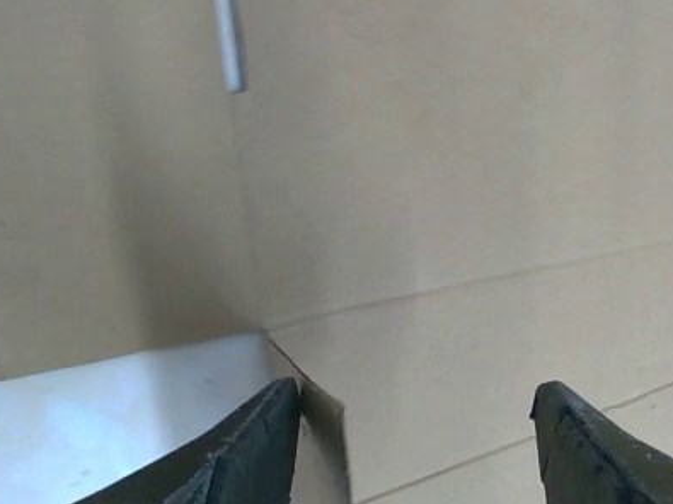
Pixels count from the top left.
**Question:** How far does the point at (212, 108) lie from the point of view of this shot? I need it in inches. Just the number.
**Answer:** 6.8

**Question:** Hey, which is nearer the camera, the point at (309, 145) or the point at (597, 404)?
**Answer:** point at (309, 145)

**Question:** How far is the point at (448, 157) from me, looking through this camera? I need it in inches. Just the number.
**Answer:** 7.9

**Question:** Out of the point at (471, 24) and the point at (123, 242), which is closer in?
**Answer:** point at (123, 242)

**Question:** Estimate the distance between the camera and the point at (288, 344). I need it in inches. Just the number.
**Answer:** 7.3

**Question:** How far apart, point to point, are the point at (309, 145) and the point at (448, 157)? I need it in inches. Just the number.
**Answer:** 1.8

